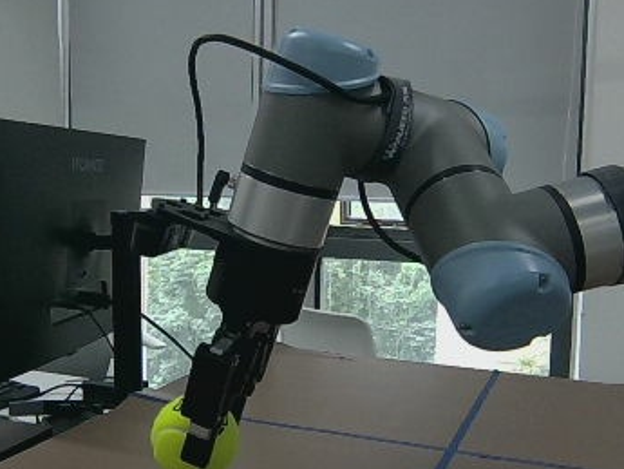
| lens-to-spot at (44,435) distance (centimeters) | 102.0 |
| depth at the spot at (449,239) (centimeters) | 56.9 |
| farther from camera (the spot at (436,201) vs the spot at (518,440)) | spot at (518,440) |
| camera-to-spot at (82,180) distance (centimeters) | 115.6 |
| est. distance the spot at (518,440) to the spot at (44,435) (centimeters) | 56.5 |
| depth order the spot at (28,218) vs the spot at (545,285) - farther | spot at (28,218) |
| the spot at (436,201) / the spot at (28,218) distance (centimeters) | 61.3 |
